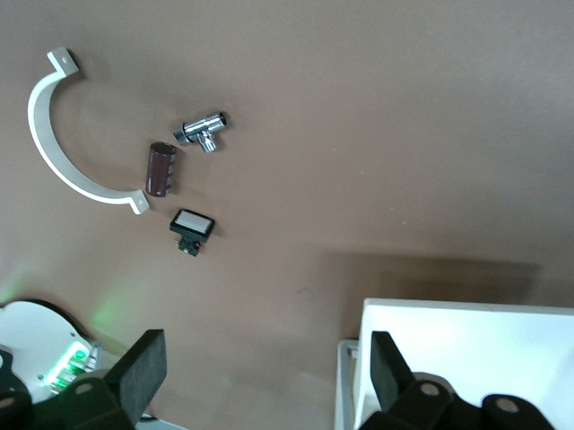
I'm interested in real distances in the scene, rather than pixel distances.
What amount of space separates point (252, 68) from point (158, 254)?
299 mm

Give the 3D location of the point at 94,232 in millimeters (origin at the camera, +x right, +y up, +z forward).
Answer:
(-284, -20, 503)

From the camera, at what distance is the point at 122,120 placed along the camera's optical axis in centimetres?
40.7

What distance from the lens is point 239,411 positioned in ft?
2.278

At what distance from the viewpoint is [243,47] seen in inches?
13.72

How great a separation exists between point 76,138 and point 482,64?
46.2 cm

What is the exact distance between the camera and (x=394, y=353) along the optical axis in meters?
0.125

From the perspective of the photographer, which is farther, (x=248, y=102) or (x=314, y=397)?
(x=314, y=397)

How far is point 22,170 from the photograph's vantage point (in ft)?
1.522

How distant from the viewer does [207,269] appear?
1.670 ft

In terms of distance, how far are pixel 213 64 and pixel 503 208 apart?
360 mm

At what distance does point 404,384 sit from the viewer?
114mm

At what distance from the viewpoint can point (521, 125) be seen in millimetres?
350

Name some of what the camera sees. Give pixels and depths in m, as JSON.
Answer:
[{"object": "chrome metal fitting", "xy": [203, 133], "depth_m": 0.383}, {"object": "white curved plastic clip", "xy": [56, 158], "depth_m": 0.431}, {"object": "short brown cylinder", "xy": [160, 168], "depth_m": 0.405}]

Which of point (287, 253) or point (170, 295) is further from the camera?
point (170, 295)

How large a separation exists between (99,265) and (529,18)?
2.009 ft

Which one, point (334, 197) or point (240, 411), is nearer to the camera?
point (334, 197)

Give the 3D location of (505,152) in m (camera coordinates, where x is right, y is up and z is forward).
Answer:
(0.229, 0.070, 0.366)
